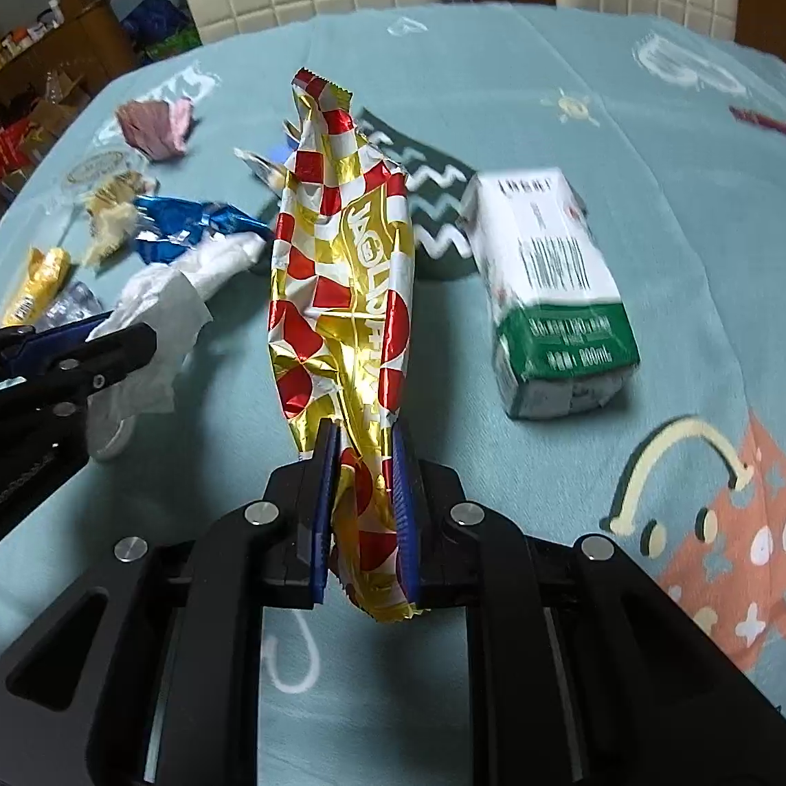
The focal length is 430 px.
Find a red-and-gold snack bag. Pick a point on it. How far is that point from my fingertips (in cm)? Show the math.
Where the fingertips would meet: pixel (365, 450), depth ≈ 12.9 cm
Red-and-gold snack bag: pixel (343, 278), depth ≈ 14.4 cm
Forward = object depth - fingertip depth = 14.4 - 12.9 = 1.5 cm
Right of the fingertips ≈ -0.7 cm
Down from the fingertips ≈ -5.5 cm
Total distance = √(forward² + right² + down²) = √(1.5² + (-0.7)² + (-5.5)²) = 5.7 cm
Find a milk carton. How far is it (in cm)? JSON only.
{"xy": [556, 292], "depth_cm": 14.0}
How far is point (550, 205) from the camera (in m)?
0.159
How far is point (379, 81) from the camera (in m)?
0.313
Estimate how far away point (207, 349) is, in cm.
20.4
